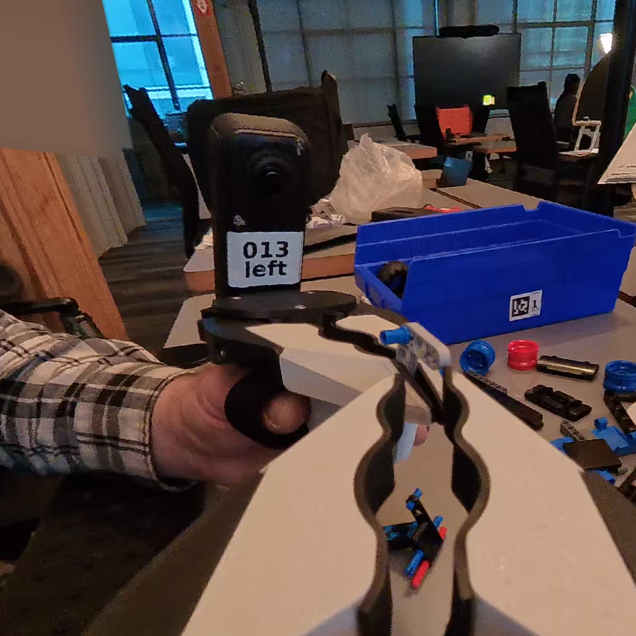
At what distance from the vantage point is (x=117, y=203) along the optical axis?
5744mm

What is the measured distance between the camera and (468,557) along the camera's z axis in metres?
0.07

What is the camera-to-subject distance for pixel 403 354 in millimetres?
165

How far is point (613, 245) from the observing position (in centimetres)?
52.2

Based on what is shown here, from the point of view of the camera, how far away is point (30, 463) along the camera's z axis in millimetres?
357

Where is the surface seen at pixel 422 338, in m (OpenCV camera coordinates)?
(0.034, 0.007, 0.155)

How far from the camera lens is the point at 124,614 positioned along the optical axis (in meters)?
0.07

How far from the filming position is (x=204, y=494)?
0.36 m

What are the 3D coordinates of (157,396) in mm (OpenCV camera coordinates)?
(-93, 51, 322)

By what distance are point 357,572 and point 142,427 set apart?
27.4 cm

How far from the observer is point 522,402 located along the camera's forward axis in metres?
0.41

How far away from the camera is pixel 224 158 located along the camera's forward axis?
251mm

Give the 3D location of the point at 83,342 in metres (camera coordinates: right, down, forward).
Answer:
(-0.161, 0.024, 0.399)
